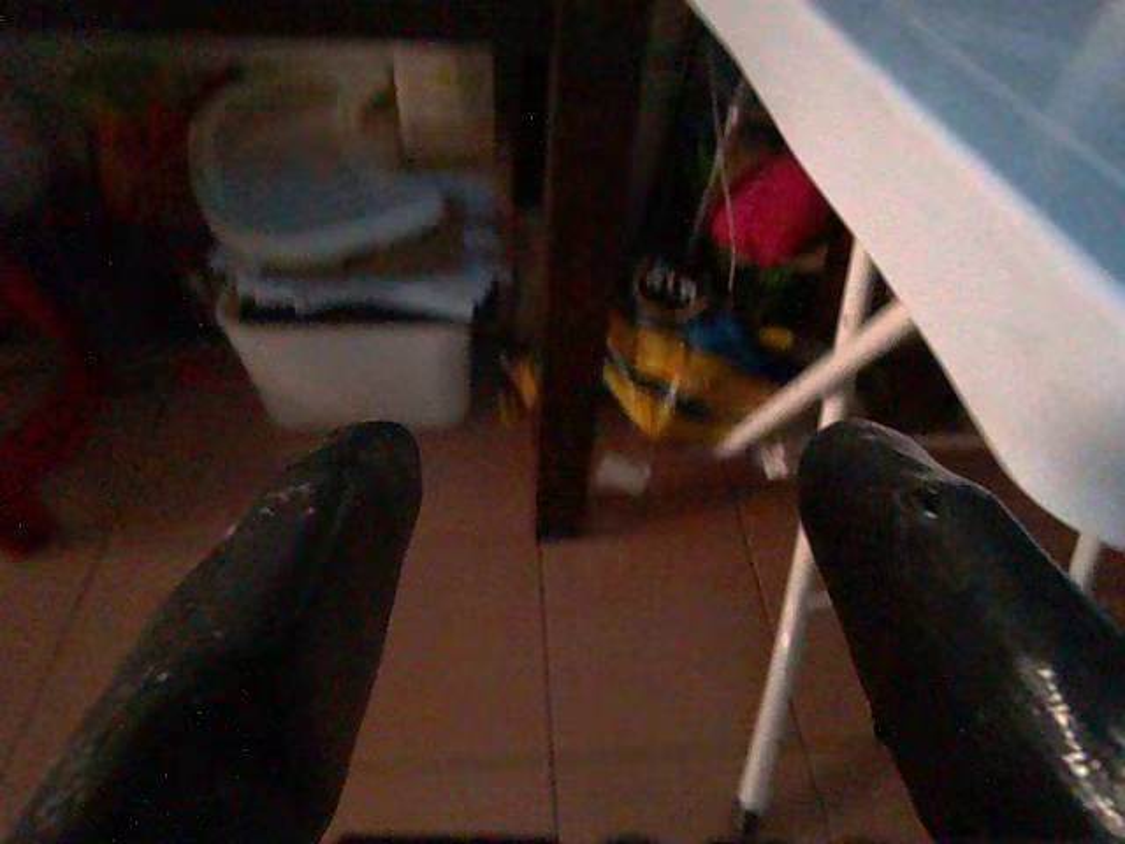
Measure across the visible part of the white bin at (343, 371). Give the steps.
Real size ~ 28.8 cm
Edges: (239, 356), (468, 390)
Size in pixels = sqrt((468 - 239)**2 + (390 - 356)**2) = 232 px
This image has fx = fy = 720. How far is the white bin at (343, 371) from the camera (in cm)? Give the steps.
Distance = focal length * real size / size in pixels = 720 * 28.8 / 232 = 89.4 cm
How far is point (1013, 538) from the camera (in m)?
0.067
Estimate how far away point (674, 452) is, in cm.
98.1
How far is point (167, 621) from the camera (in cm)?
6.1
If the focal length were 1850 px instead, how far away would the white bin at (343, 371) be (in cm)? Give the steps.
Distance = focal length * real size / size in pixels = 1850 * 28.8 / 232 = 229.7 cm
